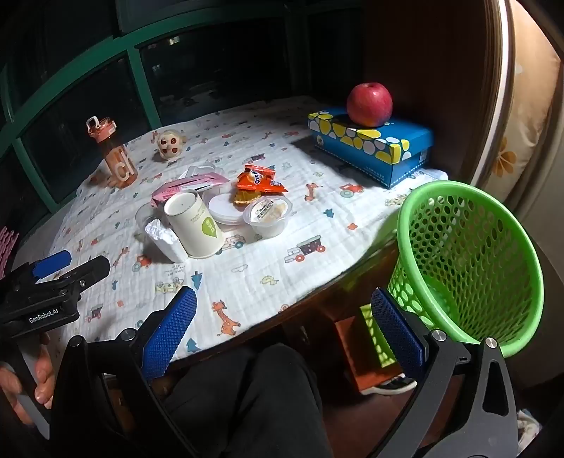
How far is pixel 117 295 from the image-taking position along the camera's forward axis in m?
0.267

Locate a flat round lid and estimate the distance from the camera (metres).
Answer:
(225, 210), 0.342 metres

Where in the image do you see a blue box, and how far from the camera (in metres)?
[374, 148], 0.317 metres

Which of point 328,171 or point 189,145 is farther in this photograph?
point 189,145

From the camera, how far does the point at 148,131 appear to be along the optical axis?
0.629 metres

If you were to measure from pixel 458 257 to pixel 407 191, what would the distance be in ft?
0.581

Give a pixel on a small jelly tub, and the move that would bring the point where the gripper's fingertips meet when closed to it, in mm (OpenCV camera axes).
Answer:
[269, 214], offset (-21, -54, 172)

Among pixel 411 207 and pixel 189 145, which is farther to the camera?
pixel 189 145

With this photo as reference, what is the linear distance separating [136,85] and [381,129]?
0.766 meters

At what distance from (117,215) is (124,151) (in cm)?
19.7

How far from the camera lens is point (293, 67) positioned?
73.8cm

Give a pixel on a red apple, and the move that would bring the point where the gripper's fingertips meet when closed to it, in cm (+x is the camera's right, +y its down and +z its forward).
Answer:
(369, 105), offset (14.2, -24.0, 17.1)

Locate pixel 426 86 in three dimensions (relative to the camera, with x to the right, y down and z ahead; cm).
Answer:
(27.8, -27.5, 28.9)

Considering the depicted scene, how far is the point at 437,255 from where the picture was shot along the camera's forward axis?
35.5 cm

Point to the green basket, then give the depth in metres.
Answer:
[469,260], 0.304 metres

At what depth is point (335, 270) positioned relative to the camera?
25.8 centimetres

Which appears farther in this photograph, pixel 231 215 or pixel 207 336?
pixel 231 215

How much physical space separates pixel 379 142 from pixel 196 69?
70.7 cm

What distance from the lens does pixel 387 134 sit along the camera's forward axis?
0.314 metres

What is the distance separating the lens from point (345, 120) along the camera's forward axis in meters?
0.377

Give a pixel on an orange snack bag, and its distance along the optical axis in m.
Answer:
(259, 181), 0.349 m

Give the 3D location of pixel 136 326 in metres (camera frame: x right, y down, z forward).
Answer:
(-0.203, 0.137, 0.227)

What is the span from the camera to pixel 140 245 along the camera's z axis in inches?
13.34
